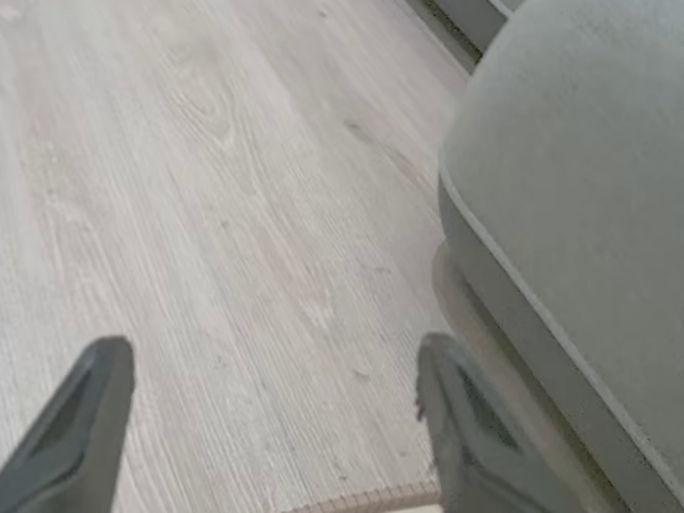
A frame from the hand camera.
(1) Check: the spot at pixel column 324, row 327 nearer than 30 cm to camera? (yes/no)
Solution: no
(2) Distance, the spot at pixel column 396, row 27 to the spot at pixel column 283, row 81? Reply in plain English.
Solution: About 25.0 cm.
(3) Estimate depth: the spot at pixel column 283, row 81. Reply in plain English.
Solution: 85.9 cm, roughly.
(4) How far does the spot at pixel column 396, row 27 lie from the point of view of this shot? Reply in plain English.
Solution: The camera is 102.6 cm from the spot at pixel column 396, row 27.
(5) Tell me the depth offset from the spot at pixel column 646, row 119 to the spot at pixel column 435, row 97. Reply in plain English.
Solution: 47.6 cm.
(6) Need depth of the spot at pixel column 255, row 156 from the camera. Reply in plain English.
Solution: Depth: 75.2 cm.
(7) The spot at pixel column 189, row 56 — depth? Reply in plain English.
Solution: Close to 83.9 cm.
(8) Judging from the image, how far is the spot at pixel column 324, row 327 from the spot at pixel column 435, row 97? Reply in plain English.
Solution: Somewhere around 42.6 cm.
